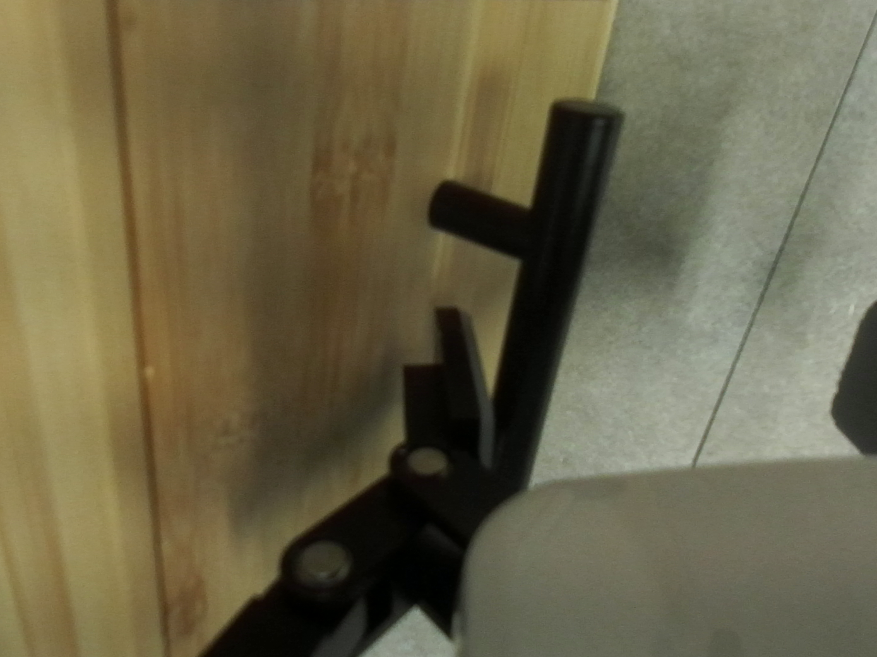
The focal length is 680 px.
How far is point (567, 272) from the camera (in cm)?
12.4
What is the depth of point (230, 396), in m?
0.10
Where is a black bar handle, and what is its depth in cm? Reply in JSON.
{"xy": [585, 123], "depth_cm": 11.1}
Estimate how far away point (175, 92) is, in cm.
7.5
